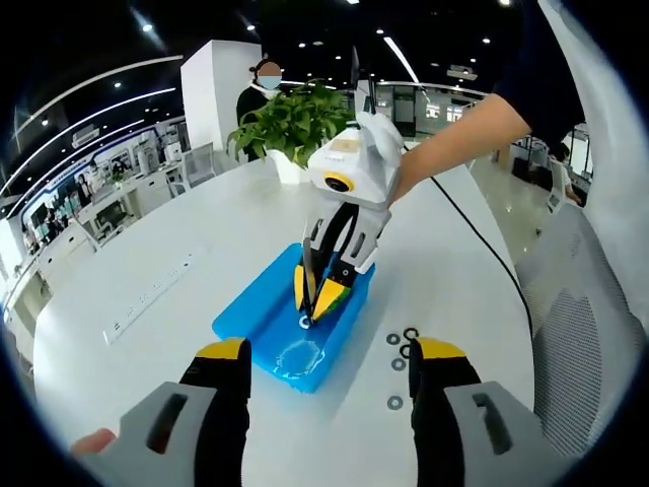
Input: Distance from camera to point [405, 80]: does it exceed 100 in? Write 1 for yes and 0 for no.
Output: 1
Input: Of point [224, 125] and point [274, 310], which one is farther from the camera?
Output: Point [224, 125]
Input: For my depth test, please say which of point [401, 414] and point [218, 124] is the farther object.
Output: Point [218, 124]
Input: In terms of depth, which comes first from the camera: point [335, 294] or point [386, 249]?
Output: Point [335, 294]
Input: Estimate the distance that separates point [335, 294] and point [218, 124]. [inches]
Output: 125.5 in
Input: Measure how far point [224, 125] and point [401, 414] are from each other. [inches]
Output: 131.9 in
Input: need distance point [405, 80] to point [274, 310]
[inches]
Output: 245.4 in
